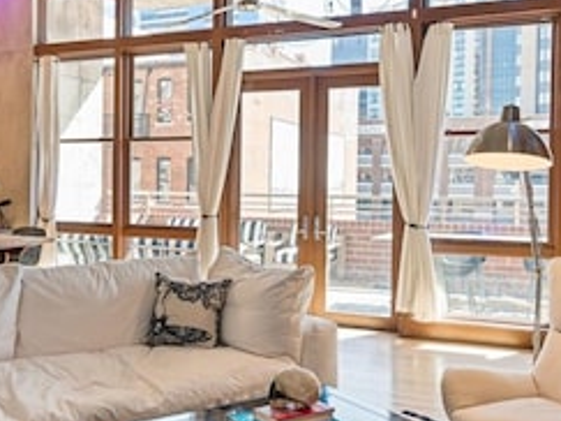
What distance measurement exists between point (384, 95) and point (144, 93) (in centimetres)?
258

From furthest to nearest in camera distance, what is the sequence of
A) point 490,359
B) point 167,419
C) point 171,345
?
point 490,359 → point 171,345 → point 167,419

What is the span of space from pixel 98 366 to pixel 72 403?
44cm

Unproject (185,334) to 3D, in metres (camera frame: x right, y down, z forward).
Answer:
(-0.49, 0.62, 3.55)

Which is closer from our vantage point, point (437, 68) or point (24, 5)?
point (437, 68)

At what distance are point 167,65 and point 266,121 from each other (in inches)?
50.0

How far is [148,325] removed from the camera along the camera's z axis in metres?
3.64

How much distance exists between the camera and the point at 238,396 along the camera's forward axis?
10.3 ft

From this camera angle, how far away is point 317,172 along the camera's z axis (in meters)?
6.60

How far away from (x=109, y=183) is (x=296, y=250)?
7.28 ft

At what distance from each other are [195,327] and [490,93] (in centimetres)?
367

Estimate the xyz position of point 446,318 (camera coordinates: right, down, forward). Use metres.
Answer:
(1.37, 0.90, 6.21)

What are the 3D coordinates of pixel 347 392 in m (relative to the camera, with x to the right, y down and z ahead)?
(0.40, 1.15, 4.62)

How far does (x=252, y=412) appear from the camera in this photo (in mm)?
2425

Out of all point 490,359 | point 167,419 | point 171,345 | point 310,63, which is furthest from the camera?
point 310,63

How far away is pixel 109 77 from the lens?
7.47 m

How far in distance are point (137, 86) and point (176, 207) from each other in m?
1.35

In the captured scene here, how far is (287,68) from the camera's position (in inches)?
262

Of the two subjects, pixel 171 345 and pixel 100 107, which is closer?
pixel 171 345

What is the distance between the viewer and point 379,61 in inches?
246

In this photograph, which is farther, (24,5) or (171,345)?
(24,5)

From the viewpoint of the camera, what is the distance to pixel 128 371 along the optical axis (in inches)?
125

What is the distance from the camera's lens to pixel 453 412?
120 inches
